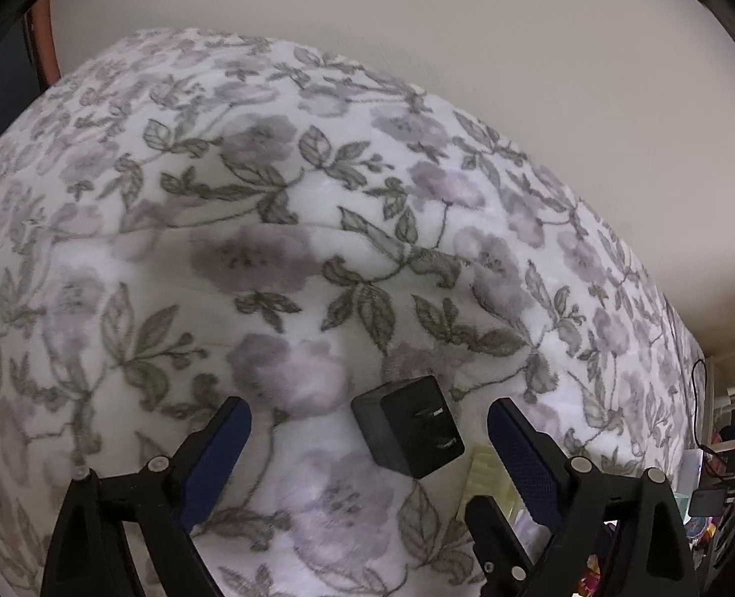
- What distance separates the spot at pixel <263, 358> from the camera? Round it.
- around 0.15 m
- Between the spot at pixel <565, 401> and the spot at pixel <223, 460>, how far is it? Round it.
- around 0.22 m
- Need the farther of the spot at pixel <398, 466> and the spot at pixel <480, 307> from the camera.
- the spot at pixel <480, 307>
- Tell me how far into the scene the spot at pixel <307, 255> sits, measured from the camera. Round it.
- around 0.18 m
- How far off is the spot at pixel <439, 133> from whoever took this picture? Round it.
- around 0.26 m
- From the camera, how far is the spot at pixel <223, 460>? Round it.
- around 0.08 m
